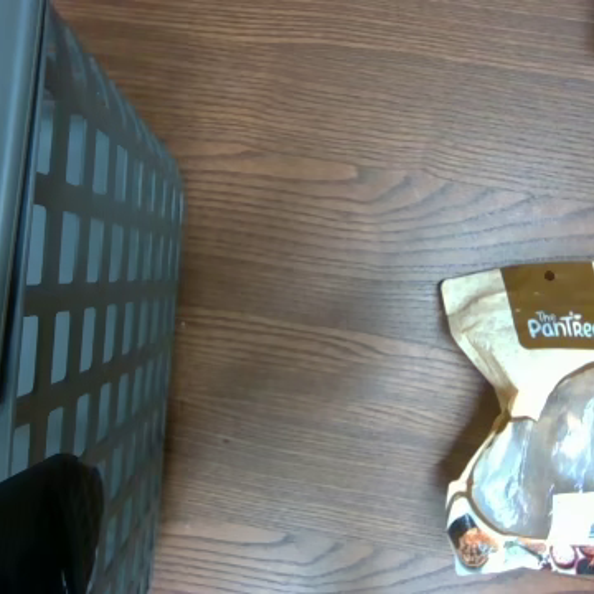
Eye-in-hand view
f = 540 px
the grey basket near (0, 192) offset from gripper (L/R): 9.4 centimetres left
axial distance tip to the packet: 26.0 centimetres
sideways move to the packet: 13.8 centimetres right
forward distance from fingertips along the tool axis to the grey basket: 7.1 centimetres
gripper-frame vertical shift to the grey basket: 3.5 centimetres up
